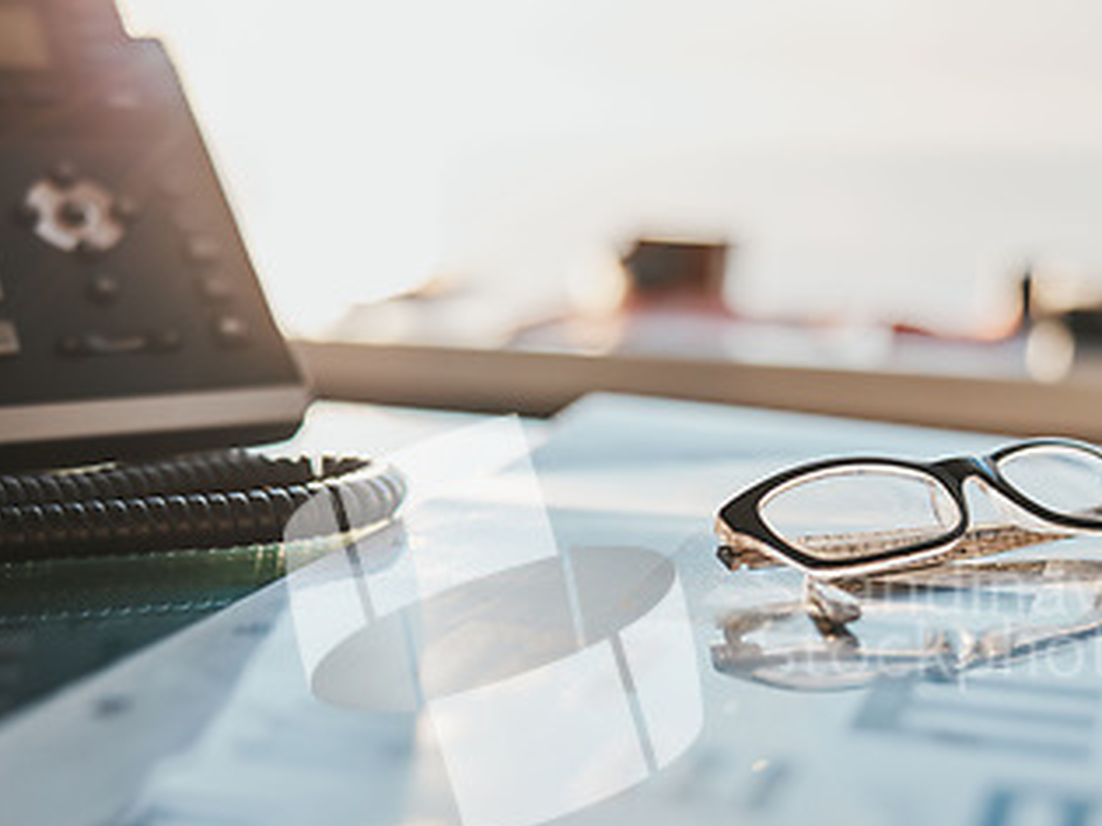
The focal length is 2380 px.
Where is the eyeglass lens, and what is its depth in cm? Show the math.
Position in the image: (862, 512)
Endpoints: (760, 516), (960, 509)
Size in the image = sqrt((960 - 760)^2 + (516 - 509)^2) = 200 px
Actual size: about 5.6 cm
Depth = focal length * actual size / size in the image = 2380 * 5.6 / 200 = 66.6 cm
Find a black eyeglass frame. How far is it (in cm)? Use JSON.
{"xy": [953, 484], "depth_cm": 64.3}
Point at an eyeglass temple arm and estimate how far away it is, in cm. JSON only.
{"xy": [977, 547], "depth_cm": 64.3}
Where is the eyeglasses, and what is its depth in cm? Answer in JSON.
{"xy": [935, 512], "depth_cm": 64.3}
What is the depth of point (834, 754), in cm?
50.1
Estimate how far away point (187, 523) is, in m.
0.63
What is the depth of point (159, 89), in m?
0.73
